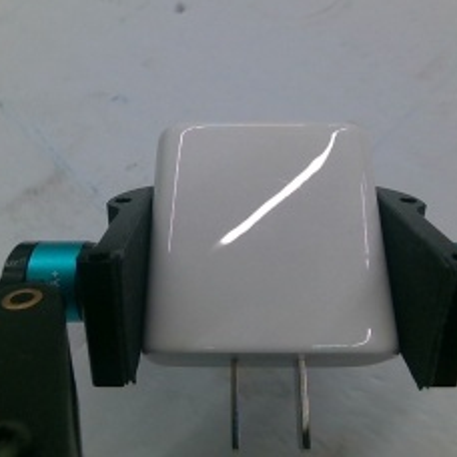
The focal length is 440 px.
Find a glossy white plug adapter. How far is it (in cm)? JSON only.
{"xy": [271, 291], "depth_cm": 8.9}
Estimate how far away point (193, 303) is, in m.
0.089
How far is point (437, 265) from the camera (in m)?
0.074
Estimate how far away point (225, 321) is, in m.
0.087
